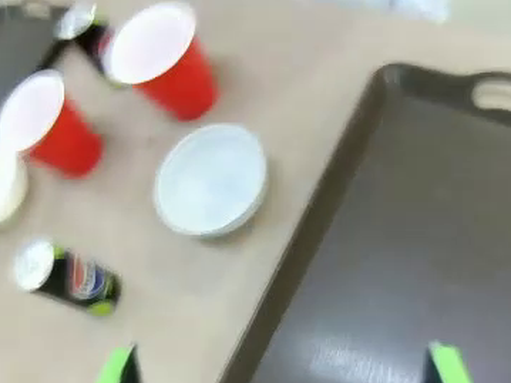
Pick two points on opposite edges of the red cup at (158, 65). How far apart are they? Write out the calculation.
Real span ≈ 9.4 cm
Edge pixels: (113, 79), (202, 53)
Apparent span = √((202 − 113)² + (79 − 53)²) = 93 px
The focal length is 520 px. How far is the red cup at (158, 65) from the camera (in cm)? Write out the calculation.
Distance from the camera = focal length × real span / apparent span = 520 × 9.4 / 93 = 52.6 cm
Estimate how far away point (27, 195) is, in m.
0.64
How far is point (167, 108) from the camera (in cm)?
55.4
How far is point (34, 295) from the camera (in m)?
0.57
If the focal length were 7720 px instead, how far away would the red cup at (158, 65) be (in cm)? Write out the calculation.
Distance from the camera = focal length × real span / apparent span = 7720 × 9.4 / 93 = 780.3 cm
